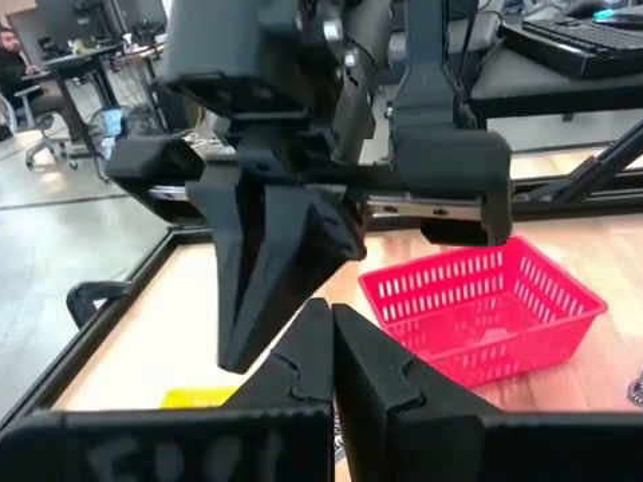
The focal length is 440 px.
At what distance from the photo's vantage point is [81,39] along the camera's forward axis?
139.86 inches

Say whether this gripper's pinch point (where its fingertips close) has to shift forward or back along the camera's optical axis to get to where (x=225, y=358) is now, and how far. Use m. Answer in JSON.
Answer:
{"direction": "forward", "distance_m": 0.053}

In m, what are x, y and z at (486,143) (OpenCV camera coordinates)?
(0.051, -0.030, 0.136)

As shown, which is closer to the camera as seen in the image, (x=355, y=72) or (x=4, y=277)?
(x=355, y=72)

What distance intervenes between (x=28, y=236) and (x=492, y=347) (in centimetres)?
375.2

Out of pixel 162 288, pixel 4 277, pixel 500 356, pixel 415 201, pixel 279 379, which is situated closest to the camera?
pixel 279 379

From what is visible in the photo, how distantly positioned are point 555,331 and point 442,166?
0.249 metres

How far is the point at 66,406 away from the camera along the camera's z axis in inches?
15.79

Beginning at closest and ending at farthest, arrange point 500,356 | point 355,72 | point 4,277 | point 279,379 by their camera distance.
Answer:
1. point 279,379
2. point 355,72
3. point 500,356
4. point 4,277

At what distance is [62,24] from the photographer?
3.436 m

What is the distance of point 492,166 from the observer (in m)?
0.134

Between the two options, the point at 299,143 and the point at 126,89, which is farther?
the point at 126,89

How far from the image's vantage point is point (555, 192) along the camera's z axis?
543 mm

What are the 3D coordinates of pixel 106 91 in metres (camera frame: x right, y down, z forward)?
(-1.947, -1.351, 3.803)

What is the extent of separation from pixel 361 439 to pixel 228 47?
0.366 feet

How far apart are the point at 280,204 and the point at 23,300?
287.3 cm

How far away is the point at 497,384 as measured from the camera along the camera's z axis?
34.7cm

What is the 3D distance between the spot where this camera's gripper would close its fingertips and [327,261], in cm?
7.7

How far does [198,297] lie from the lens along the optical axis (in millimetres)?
524

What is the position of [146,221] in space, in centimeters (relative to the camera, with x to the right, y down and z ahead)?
(-125.4, -13.9, 303.2)

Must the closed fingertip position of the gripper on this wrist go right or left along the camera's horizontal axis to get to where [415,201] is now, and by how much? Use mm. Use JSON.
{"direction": "right", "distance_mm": 30}

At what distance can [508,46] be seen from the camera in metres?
1.197

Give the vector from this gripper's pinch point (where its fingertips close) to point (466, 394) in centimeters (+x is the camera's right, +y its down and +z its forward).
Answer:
(1.7, 0.2, -4.6)

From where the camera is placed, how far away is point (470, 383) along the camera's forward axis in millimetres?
342

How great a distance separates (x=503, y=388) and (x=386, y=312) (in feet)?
0.411

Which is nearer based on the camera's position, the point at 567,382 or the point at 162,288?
the point at 567,382

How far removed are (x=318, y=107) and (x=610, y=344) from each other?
1.115 ft
